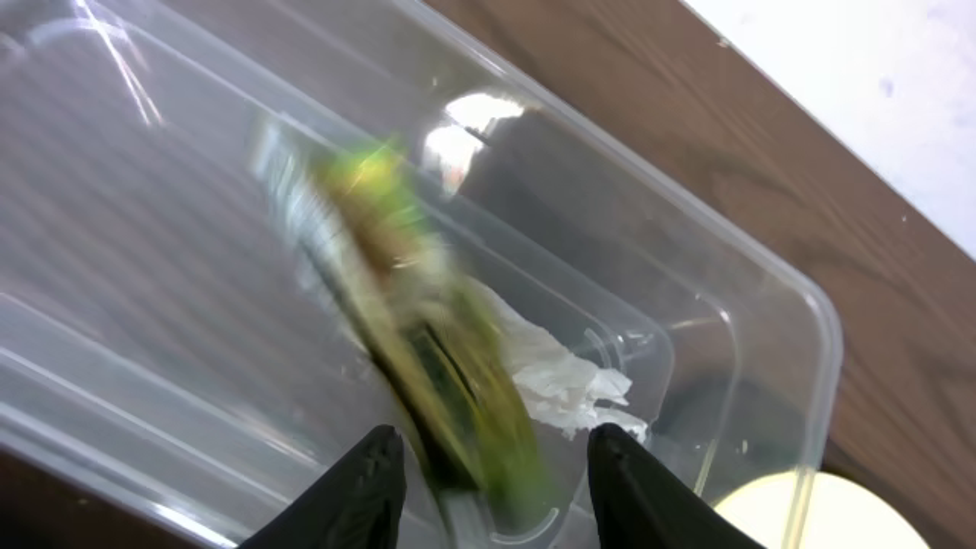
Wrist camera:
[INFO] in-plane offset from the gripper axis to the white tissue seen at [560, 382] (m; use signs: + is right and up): (0.031, -0.068)
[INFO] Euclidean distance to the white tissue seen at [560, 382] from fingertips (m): 0.131
